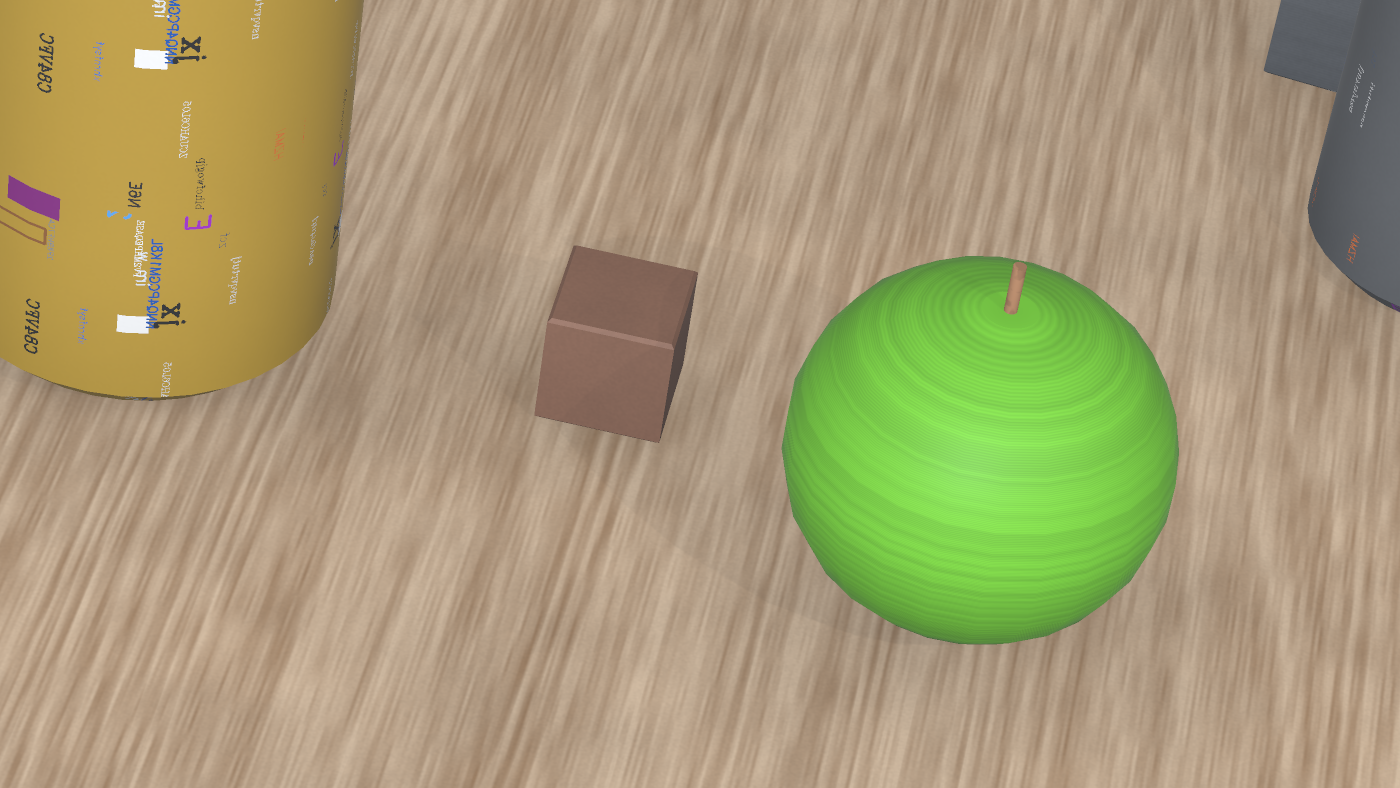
Is the spot at pixel [1103, 500] in front of the spot at pixel [362, 44], as seen from the camera? Yes or no?
Answer: yes
What depth would a depth sensor at the camera report for the block at [615, 343], in cm? A rough figure will do. Write numbers in words.
Answer: ninety-four centimetres
what depth is the spot at pixel [1309, 34] at
Give it in cm. A rough figure will do. Write numbers in words.
Answer: one hundred six centimetres
Guess how far the spot at pixel [1326, 209] is from the lens. Give it in cm. A rough figure will do. Write numbers in words.
Answer: one hundred one centimetres
I'm wondering how far the block at [615, 343] is from the spot at pixel [1326, 209]. Give it in cm. A rough figure will do. Write numbers in words.
Answer: seventeen centimetres
